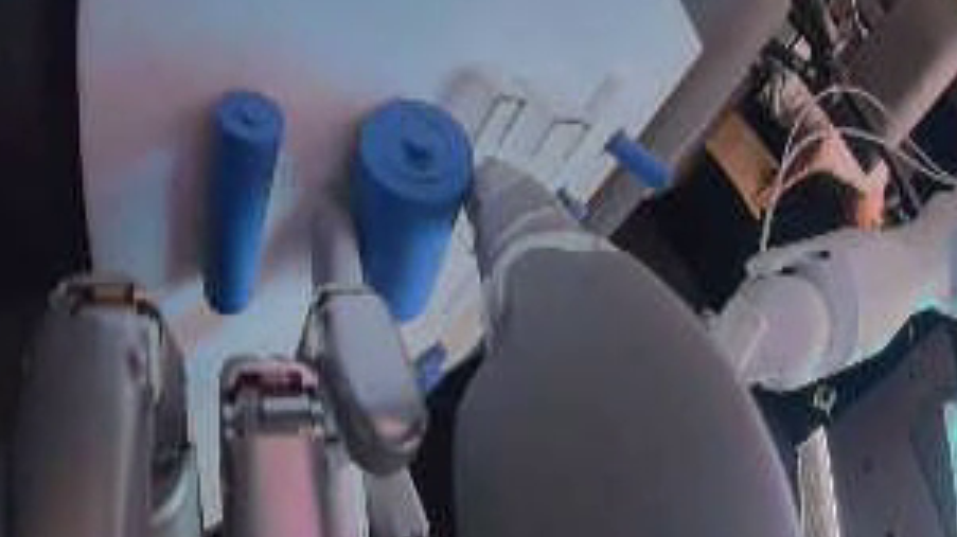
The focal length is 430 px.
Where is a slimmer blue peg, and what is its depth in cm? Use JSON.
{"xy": [240, 198], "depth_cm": 8.2}
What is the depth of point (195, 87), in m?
0.071
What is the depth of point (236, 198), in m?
0.082
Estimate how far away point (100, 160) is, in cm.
6.5
